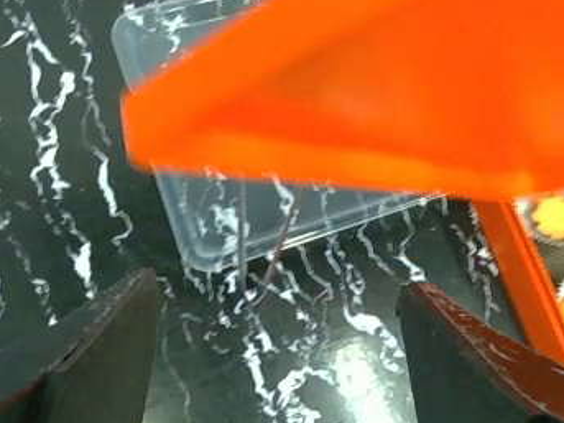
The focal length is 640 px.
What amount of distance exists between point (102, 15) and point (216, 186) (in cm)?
19.3

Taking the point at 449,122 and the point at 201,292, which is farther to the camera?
the point at 201,292

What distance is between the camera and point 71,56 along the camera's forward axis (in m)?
0.573

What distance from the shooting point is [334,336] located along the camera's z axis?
536mm

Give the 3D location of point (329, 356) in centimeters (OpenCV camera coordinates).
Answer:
(4.0, 12.0, 53.1)

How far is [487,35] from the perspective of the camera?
176 mm

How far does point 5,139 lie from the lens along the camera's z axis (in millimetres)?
547

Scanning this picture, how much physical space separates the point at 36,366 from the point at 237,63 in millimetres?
87

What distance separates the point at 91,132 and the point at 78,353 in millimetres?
490

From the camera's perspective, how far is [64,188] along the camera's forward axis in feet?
1.778

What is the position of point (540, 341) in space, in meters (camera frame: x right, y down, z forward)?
(0.218, 0.110, 0.538)

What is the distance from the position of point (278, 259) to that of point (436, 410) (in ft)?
1.434

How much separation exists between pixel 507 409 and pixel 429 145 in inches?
8.60

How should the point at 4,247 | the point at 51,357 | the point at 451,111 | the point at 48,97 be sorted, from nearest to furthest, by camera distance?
1. the point at 51,357
2. the point at 451,111
3. the point at 4,247
4. the point at 48,97

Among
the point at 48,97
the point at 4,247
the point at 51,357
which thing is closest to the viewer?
the point at 51,357

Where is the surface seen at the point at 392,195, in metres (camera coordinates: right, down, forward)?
(0.099, -0.015, 0.575)

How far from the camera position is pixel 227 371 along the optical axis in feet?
1.701

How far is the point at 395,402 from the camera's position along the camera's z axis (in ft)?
1.740

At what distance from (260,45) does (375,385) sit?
43.1 cm

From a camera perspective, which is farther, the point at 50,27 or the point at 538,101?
the point at 50,27

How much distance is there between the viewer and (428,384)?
0.385ft

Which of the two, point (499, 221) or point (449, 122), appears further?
point (499, 221)

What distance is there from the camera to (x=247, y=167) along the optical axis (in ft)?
0.697
